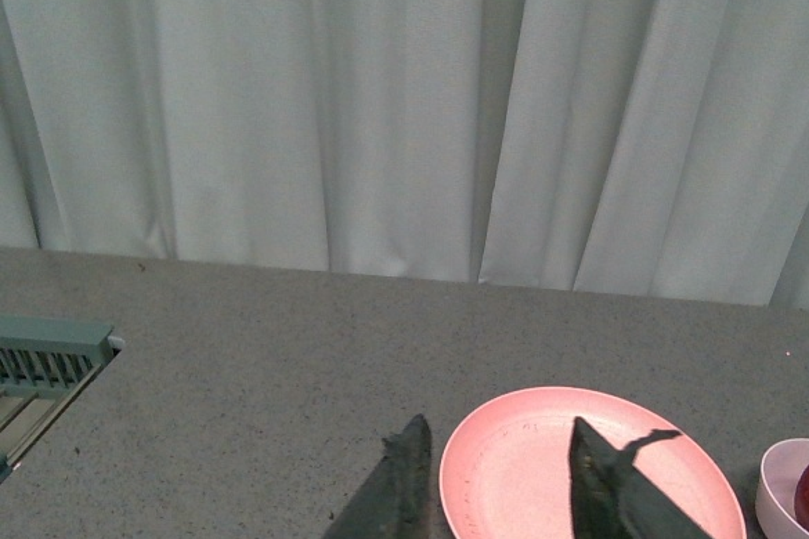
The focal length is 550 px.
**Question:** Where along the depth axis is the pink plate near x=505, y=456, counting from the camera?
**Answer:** 0.465 m

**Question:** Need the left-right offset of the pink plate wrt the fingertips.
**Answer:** Right 0.044 m

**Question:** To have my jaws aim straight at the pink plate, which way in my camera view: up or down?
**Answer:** Down

